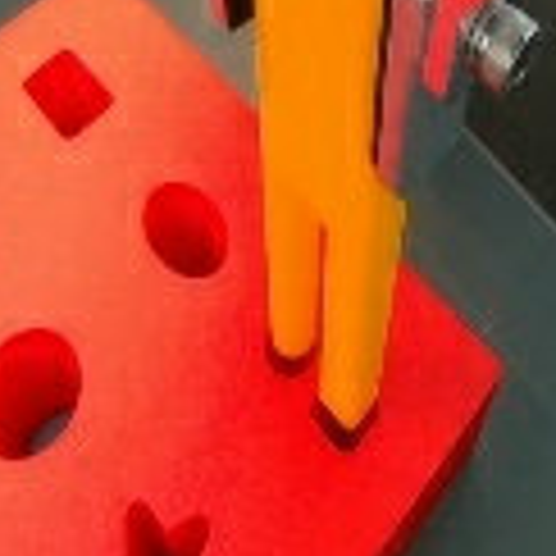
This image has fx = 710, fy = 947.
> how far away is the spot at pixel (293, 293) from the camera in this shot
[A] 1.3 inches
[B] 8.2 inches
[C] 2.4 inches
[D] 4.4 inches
[B] 8.2 inches
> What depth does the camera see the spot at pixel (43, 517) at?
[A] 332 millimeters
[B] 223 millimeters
[B] 223 millimeters
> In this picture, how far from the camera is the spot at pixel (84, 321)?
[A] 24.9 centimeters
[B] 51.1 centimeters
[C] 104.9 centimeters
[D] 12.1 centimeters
[A] 24.9 centimeters
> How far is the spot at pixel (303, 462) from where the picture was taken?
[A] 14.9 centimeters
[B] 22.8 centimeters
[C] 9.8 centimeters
[B] 22.8 centimeters
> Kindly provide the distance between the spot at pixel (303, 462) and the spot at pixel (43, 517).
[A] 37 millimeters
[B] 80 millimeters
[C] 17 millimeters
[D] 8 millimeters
[B] 80 millimeters
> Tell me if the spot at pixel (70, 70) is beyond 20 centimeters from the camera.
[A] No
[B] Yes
[B] Yes
